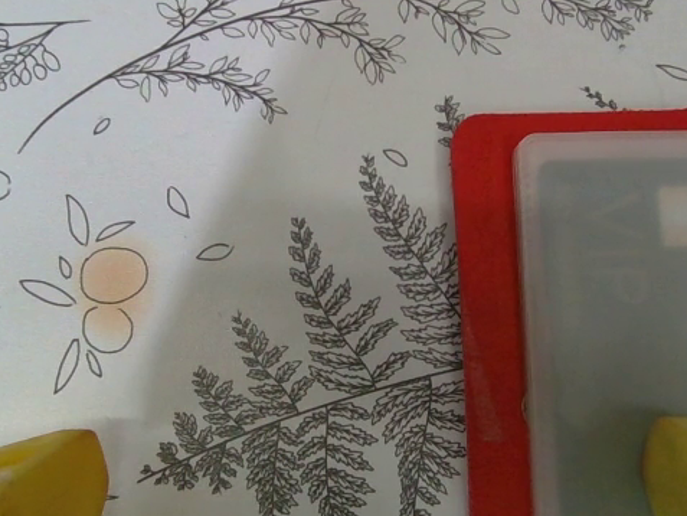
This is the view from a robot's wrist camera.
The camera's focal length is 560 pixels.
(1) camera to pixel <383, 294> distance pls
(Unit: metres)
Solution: Seen from the camera, pixel <383, 294> lies at a depth of 0.105 m.
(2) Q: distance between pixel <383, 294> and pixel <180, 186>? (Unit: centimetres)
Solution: The vector from pixel <383, 294> to pixel <180, 186> has a length of 4.4 cm.
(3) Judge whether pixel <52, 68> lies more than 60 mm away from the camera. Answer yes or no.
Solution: Yes.
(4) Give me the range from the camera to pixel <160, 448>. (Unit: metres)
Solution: The z-distance from the camera to pixel <160, 448> is 0.103 m.
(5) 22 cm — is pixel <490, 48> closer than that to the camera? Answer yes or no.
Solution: Yes.
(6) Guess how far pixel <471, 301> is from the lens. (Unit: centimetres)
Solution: The z-distance from the camera to pixel <471, 301> is 10.4 cm.
